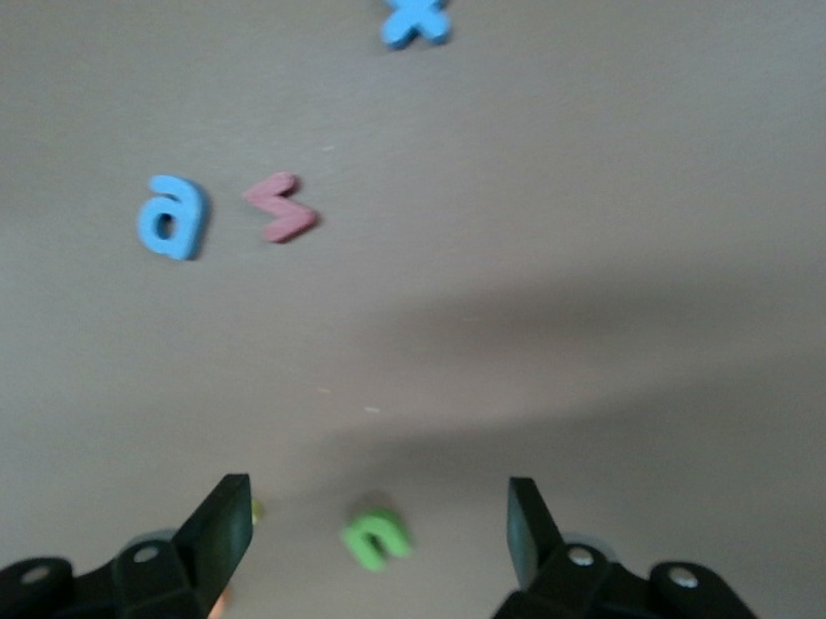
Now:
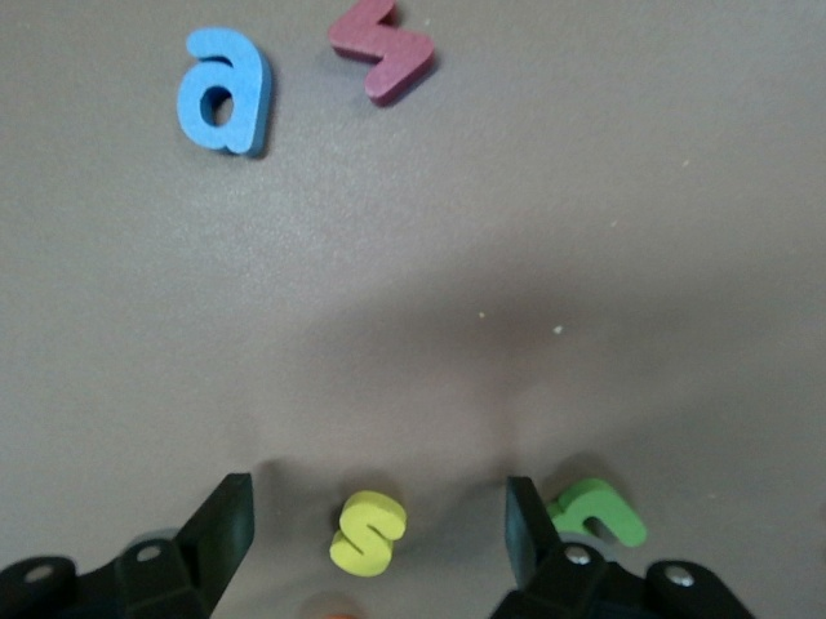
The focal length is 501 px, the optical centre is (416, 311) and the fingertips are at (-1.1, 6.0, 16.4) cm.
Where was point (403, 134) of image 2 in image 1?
[289, 262]
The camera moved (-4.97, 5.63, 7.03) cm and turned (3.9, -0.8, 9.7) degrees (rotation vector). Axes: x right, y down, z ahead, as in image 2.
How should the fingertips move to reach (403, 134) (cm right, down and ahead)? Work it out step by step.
In image 1: (289, 262)
Lens distortion: small
Corrected for the turn = (289, 262) rotated by (-3.9, 0.8, -9.7) degrees = (293, 318)
Shift in y = 318 - 134 = 184 px
Pixels from centre = 318 - 311 = 7 px
Depth = (focal length × move down - pixels from centre × move ahead) / shift = (501 × 5.63 - 7 × 7.03) / 184 = (2820.63 - 49.21) / 184 = 2771.42 / 184 = 15.1 cm
Right of the camera = (x - centre x) × depth / focal length = (403 - 416) × 15.1 / 501 = -0.4 cm
Down from the camera = (y - centre y) × depth / focal length = (134 - 311) × 15.1 / 501 = -5.3 cm
Offset = (right, down, depth) - fingertips = (-0.4, -5.3, 15.1) - (-1.1, 6.0, 16.4) = (0.7, -11.3, -1.3) cm
Between the fingers? no
